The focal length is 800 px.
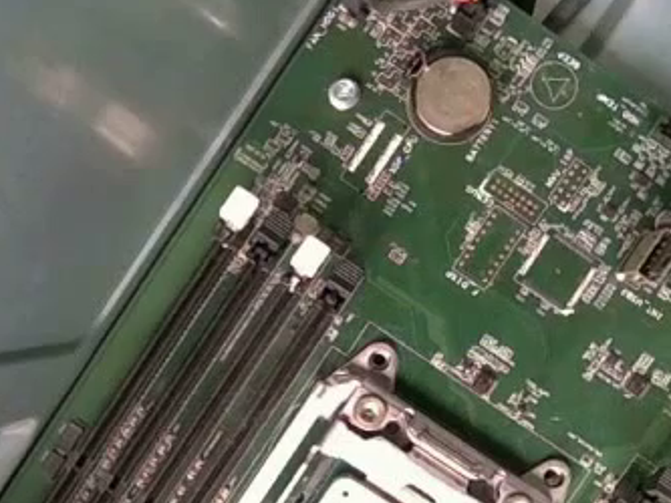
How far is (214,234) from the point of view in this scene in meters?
0.200

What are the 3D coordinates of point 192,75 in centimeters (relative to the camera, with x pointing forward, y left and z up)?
(16.4, 2.8, 3.4)

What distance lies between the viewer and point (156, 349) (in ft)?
0.678

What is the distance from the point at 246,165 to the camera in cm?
21.2

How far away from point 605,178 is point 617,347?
0.045 metres

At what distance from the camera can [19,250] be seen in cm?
13.6

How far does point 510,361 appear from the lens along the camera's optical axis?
0.207m

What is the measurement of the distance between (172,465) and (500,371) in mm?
90

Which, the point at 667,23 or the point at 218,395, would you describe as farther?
the point at 667,23

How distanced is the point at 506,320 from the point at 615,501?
0.055 meters

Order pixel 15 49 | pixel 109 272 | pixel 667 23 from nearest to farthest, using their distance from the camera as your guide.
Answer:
1. pixel 15 49
2. pixel 109 272
3. pixel 667 23

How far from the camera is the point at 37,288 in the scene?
0.154 meters

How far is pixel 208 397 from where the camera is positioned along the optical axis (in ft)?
0.677

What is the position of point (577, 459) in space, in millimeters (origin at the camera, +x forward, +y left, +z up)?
(205, -64, -55)

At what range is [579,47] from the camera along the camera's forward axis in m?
0.227

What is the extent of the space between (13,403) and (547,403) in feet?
0.433

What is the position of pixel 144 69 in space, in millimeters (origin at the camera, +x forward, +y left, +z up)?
(140, 32, 30)

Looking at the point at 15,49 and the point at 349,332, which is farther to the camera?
the point at 349,332

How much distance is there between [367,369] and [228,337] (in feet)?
0.121

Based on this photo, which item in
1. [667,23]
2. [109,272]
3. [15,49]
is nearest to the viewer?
[15,49]

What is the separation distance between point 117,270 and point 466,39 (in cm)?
10.6

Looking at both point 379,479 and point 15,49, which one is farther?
point 379,479

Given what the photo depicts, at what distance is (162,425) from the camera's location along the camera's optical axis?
205 millimetres
